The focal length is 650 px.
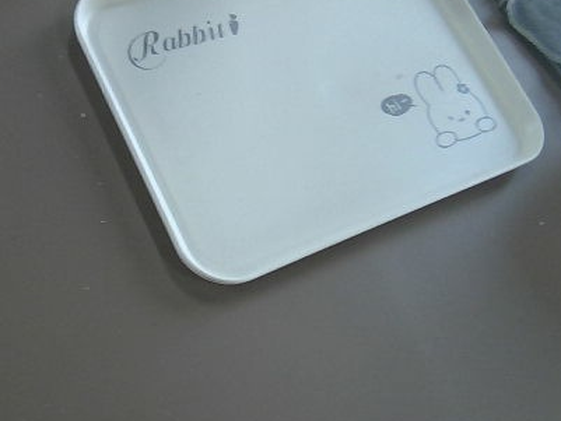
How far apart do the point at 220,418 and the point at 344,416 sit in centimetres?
7.6

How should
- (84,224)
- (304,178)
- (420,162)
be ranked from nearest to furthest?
1. (84,224)
2. (304,178)
3. (420,162)

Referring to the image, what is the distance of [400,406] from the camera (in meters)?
0.395

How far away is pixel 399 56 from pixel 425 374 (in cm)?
24.0

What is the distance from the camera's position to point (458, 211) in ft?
1.550

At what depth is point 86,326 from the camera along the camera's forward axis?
0.347 m

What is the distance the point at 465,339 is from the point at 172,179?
215 mm

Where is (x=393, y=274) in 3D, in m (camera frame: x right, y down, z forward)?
(0.074, 0.042, 0.432)

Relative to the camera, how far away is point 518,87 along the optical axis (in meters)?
0.527

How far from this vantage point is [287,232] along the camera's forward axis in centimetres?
41.5

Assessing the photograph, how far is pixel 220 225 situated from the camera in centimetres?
40.0

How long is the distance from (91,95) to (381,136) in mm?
202

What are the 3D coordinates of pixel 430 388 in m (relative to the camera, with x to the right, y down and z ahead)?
(0.093, 0.111, 0.407)

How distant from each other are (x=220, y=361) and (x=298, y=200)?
0.395 feet

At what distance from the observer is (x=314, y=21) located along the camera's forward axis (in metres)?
0.495

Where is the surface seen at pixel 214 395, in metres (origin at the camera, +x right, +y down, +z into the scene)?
(-0.037, 0.104, 0.357)

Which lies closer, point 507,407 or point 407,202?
point 507,407

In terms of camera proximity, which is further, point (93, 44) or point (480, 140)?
point (480, 140)

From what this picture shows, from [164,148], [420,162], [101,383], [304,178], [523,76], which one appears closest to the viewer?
[101,383]

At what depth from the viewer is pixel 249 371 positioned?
370 mm

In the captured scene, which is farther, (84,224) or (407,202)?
(407,202)

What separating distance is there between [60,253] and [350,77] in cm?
24.7

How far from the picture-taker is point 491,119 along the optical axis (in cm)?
51.8
